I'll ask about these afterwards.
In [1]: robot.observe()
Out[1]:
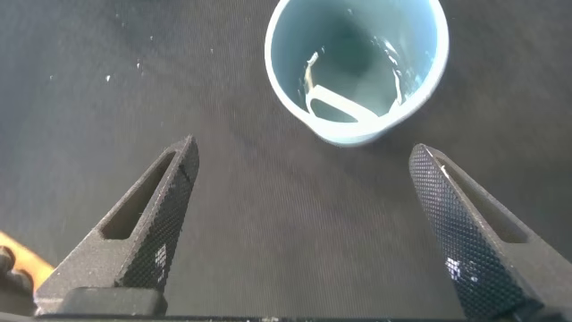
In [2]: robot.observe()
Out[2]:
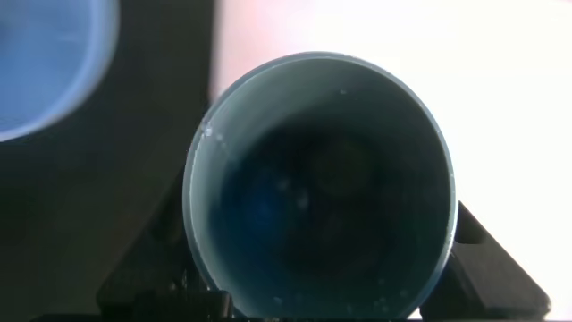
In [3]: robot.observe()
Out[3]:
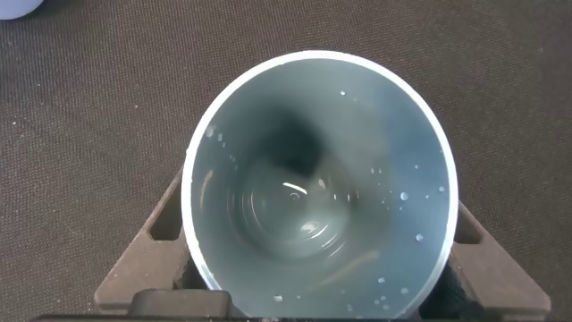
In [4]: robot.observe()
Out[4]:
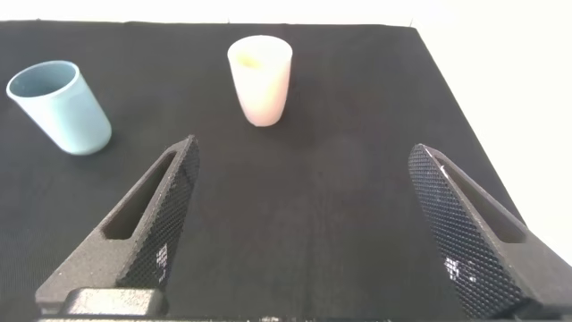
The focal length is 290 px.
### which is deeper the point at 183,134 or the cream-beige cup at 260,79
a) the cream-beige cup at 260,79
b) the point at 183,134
b

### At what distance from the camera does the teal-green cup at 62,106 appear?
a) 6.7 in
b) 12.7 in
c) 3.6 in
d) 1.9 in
b

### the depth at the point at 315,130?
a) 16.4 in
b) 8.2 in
a

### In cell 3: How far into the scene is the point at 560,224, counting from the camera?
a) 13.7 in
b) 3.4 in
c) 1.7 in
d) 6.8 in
d

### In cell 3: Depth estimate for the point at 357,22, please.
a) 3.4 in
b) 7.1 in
b

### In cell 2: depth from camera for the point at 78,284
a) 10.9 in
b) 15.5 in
a

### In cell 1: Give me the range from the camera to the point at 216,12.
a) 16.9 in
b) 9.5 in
b

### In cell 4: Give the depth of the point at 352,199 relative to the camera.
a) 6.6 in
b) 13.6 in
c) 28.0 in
b

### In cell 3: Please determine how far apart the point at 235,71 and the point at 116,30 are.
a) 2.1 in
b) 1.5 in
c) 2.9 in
c

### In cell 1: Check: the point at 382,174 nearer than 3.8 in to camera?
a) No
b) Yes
a

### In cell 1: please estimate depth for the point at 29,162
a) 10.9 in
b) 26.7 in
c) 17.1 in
a

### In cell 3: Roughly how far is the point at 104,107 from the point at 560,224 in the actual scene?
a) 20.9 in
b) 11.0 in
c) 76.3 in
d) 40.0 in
b

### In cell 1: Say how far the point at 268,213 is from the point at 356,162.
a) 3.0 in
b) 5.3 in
a

